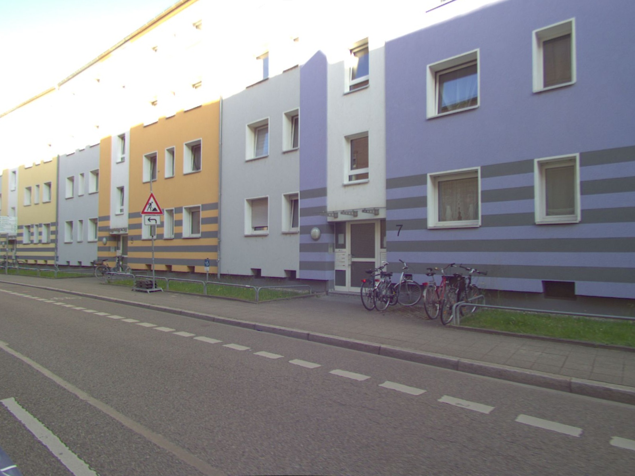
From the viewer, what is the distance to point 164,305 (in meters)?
10.7

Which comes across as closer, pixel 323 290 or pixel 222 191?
pixel 323 290

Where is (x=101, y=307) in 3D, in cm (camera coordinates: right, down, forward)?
(-605, 188, 1070)

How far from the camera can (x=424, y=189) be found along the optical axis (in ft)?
33.7

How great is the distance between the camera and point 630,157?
7.82 m

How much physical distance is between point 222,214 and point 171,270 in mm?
4072

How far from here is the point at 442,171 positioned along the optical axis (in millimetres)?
10008

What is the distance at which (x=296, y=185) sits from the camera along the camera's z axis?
13029mm

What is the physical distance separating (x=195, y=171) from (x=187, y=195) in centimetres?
131

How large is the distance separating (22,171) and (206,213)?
21.9 m

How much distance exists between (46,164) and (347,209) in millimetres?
24780

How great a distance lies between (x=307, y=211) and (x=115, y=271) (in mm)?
11493

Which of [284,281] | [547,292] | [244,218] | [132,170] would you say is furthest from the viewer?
[132,170]

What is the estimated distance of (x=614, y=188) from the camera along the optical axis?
7958mm

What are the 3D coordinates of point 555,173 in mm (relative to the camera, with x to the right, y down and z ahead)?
(5124, -1360, 8948)

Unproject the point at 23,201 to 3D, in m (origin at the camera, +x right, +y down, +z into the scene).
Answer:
(-21.91, -2.63, 28.07)

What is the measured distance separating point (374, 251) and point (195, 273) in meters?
8.29

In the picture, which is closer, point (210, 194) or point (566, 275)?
point (566, 275)

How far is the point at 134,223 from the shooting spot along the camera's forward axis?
1933 cm

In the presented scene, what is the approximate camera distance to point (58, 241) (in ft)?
81.6

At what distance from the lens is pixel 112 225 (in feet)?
68.4

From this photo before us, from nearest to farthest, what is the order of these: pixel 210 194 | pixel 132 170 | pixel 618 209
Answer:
pixel 618 209
pixel 210 194
pixel 132 170

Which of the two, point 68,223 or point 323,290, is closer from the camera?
point 323,290
